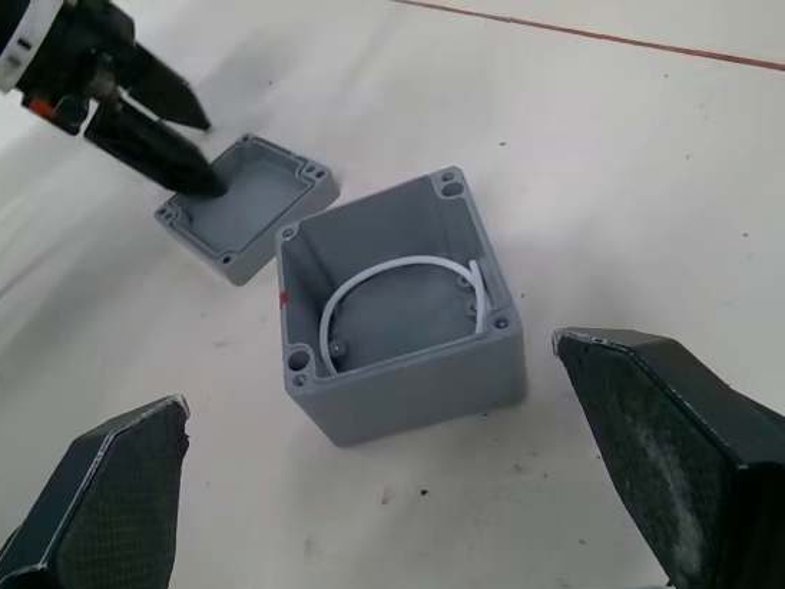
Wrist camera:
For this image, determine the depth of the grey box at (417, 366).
16 cm.
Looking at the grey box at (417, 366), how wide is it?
7 cm.
